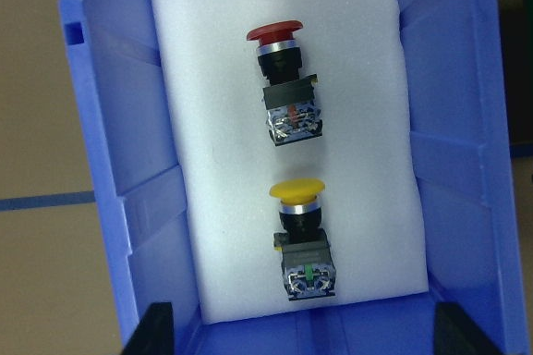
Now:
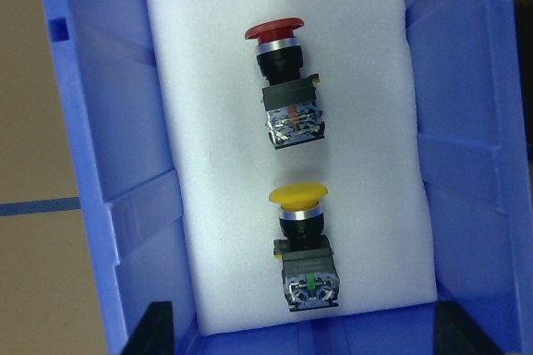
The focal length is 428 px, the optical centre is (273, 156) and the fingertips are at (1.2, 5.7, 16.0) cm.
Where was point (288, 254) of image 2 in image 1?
[288, 246]
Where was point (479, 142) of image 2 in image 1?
[466, 141]
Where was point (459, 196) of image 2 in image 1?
[448, 191]
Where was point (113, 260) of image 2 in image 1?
[126, 250]
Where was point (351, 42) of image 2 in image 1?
[348, 43]
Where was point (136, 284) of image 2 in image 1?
[146, 274]
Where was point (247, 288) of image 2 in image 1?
[248, 279]
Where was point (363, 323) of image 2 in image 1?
[358, 312]
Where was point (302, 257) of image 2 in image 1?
[301, 249]
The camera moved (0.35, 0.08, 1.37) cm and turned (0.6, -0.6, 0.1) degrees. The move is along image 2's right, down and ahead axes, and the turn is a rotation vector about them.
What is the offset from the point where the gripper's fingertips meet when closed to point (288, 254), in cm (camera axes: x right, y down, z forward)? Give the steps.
Match in image 1: (288, 246)
Lens distortion: small
With the camera's turn undone = (288, 246) rotated by (-0.6, 0.6, -0.1) degrees = (293, 251)
Shift in x = 293 - 288 = 5 px, too small to triangulate
Depth by eye ≈ 27.4 cm
Right of the camera = (x - centre x) × depth / focal length = (288 - 273) × 27.4 / 428 = 1.0 cm
Down from the camera = (y - centre y) × depth / focal length = (254 - 156) × 27.4 / 428 = 6.3 cm
From the fingertips = (right, down, depth) - fingertips = (1.0, 6.3, 27.4) - (1.2, 5.7, 16.0) = (-0.2, 0.6, 11.4) cm
Between the fingers? no
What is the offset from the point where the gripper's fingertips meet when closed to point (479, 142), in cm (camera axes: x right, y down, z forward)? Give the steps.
Match in image 1: (466, 141)
Lens distortion: small
With the camera's turn undone = (466, 141) rotated by (-0.6, 0.6, -0.1) degrees = (471, 145)
Shift in x = 471 - 479 = -8 px, too small to triangulate
Depth by eye ≈ 20.4 cm
Right of the camera = (x - centre x) × depth / focal length = (479 - 273) × 20.4 / 428 = 9.8 cm
Down from the camera = (y - centre y) × depth / focal length = (142 - 156) × 20.4 / 428 = -0.7 cm
From the fingertips = (right, down, depth) - fingertips = (9.8, -0.7, 20.4) - (1.2, 5.7, 16.0) = (8.6, -6.4, 4.4) cm
Between the fingers? no
